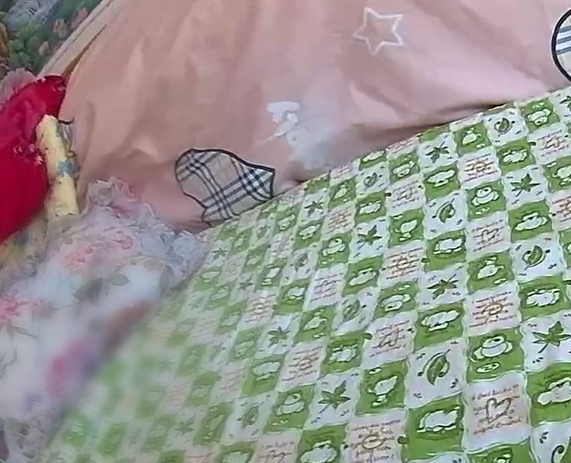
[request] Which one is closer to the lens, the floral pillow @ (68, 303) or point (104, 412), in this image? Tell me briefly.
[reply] I'd say point (104, 412).
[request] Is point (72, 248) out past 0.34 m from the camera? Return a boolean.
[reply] True
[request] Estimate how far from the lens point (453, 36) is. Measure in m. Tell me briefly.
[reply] 0.51 m.
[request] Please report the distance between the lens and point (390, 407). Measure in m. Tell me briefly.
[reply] About 0.30 m from the camera.
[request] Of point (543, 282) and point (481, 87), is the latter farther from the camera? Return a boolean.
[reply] True
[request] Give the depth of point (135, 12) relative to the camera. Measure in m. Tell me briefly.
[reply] 0.70 m.
